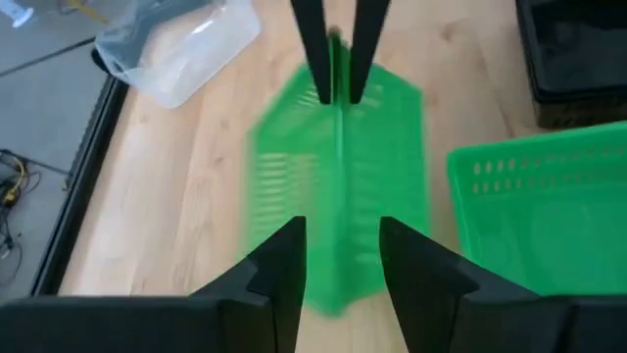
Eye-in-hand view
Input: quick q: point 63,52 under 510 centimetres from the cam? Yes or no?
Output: yes
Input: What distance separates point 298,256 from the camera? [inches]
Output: roughly 3.3 inches
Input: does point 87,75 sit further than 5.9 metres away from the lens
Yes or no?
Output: no
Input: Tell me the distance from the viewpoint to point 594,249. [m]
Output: roughly 0.204 metres
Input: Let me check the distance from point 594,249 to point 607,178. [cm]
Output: roughly 4.8 centimetres
